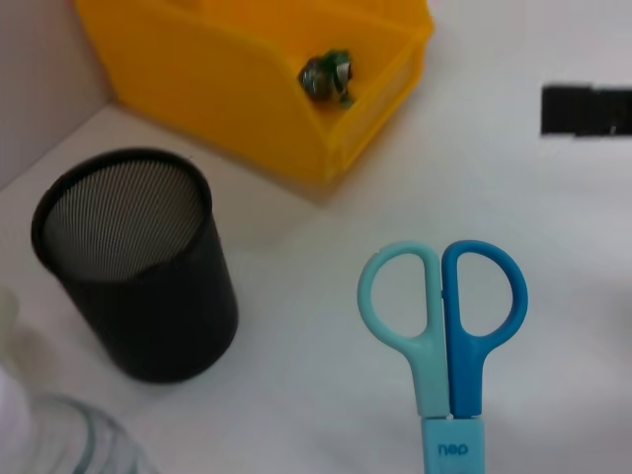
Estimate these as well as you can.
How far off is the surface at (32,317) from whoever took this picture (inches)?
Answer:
14.6 inches from the camera.
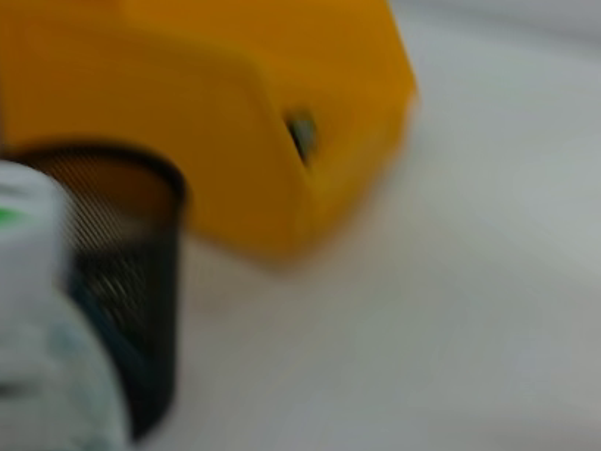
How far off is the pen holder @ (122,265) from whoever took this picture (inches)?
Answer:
11.7 inches from the camera.
